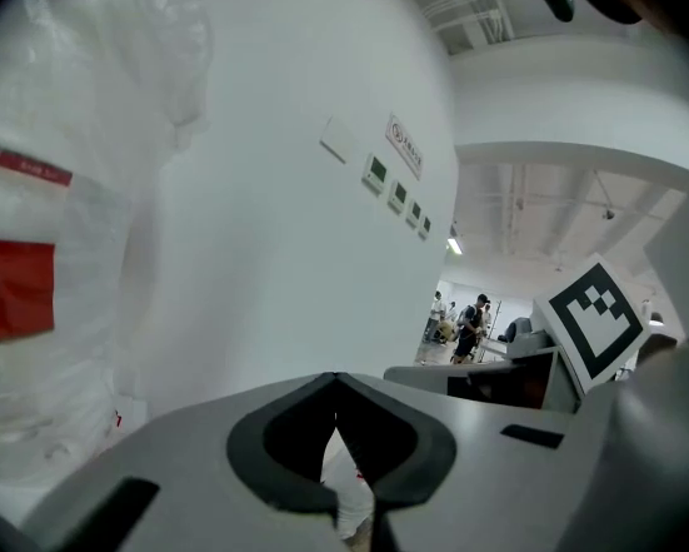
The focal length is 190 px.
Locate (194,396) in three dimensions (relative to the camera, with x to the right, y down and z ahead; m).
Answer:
(-0.284, 0.229, 0.261)

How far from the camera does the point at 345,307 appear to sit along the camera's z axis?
53.0cm

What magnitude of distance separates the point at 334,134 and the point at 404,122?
39.3 cm

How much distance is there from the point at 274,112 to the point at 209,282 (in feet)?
1.121

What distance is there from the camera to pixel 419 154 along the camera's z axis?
69.2cm

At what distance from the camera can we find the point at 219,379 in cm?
29.8

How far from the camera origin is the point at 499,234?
161.42 inches

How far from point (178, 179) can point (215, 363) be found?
0.325m

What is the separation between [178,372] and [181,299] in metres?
0.136

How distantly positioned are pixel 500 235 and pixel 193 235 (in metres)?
5.854

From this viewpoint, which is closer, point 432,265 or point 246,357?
point 246,357

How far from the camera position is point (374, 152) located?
499 mm

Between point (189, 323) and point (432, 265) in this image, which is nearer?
point (189, 323)

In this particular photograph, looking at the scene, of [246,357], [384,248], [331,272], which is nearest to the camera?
[246,357]

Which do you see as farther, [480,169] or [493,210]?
[493,210]

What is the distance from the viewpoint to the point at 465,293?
5.394 metres

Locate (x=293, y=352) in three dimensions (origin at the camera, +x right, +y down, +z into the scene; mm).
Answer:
(-121, 183, 422)

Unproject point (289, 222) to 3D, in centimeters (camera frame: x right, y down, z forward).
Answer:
(-10.9, -10.9, 36.3)

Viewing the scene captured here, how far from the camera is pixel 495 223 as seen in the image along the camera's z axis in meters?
3.795

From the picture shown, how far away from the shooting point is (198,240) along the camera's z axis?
0.824 feet

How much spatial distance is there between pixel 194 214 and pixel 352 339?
0.521m

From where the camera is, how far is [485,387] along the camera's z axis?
9.0 cm

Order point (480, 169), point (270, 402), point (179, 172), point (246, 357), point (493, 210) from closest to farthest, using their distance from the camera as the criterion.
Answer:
point (270, 402) → point (179, 172) → point (246, 357) → point (480, 169) → point (493, 210)
